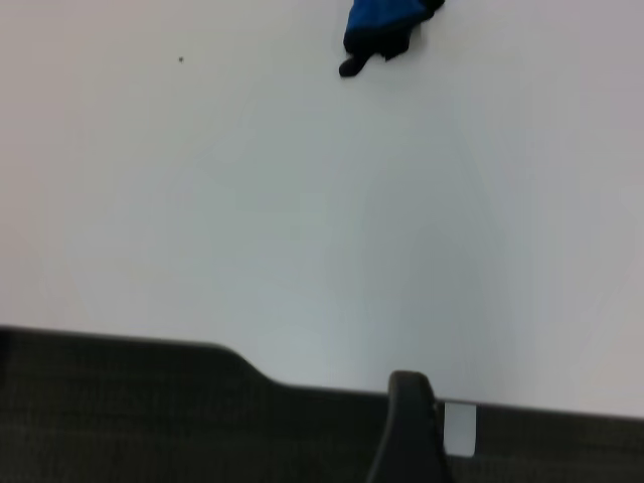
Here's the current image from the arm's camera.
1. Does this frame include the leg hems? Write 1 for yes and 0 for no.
0
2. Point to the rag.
(x=382, y=25)
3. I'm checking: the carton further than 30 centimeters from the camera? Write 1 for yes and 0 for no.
carton not visible
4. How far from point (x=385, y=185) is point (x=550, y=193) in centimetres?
~13.1 centimeters
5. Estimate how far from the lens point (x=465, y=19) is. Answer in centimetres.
~54.7 centimeters
